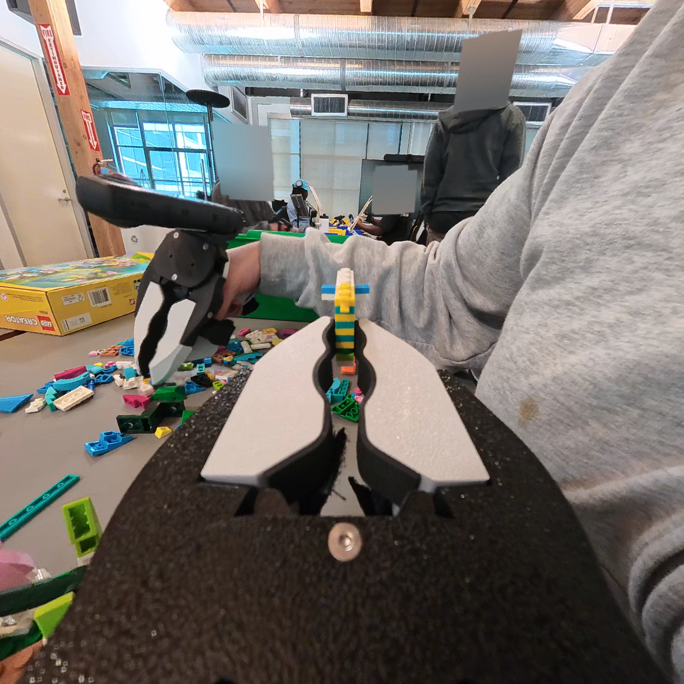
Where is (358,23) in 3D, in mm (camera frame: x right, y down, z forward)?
(203, -3822, 3446)

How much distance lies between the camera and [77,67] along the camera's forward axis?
249.4cm

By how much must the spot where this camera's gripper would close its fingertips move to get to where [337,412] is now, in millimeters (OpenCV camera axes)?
(-4, 71, 108)

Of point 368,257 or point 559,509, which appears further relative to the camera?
point 368,257

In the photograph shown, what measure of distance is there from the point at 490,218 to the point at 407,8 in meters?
5.333

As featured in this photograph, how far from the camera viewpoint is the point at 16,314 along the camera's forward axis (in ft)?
1.240

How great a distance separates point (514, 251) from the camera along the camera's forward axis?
26.4 cm

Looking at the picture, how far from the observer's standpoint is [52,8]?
2.274m

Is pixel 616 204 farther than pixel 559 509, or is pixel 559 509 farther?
pixel 616 204

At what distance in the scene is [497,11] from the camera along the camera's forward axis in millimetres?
3539

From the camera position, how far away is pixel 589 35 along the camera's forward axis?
325.6cm

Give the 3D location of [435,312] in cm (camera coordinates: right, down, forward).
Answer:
(10.8, -3.4, 33.2)

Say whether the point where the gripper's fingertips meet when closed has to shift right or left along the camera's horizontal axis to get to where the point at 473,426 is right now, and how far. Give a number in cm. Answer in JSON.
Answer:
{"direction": "right", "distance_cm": 3.4}

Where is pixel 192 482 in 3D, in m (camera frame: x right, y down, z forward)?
(-0.032, 0.030, 0.062)

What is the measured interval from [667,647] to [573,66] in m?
5.726

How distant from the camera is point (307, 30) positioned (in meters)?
3.501

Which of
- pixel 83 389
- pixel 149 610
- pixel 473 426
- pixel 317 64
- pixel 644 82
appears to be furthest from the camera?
pixel 317 64

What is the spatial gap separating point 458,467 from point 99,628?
67 millimetres

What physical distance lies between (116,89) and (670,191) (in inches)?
254.35

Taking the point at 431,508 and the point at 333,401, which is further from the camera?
the point at 333,401

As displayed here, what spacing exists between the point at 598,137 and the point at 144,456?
373 mm

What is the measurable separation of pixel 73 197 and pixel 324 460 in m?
5.623

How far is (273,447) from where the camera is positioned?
0.069m

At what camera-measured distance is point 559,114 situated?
0.759 ft

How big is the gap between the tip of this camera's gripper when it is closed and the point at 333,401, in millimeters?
148

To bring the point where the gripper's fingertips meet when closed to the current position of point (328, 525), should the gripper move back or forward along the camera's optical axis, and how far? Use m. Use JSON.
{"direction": "back", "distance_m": 0.092}

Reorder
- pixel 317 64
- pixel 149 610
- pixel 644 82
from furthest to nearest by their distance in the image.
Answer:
pixel 317 64 > pixel 644 82 > pixel 149 610
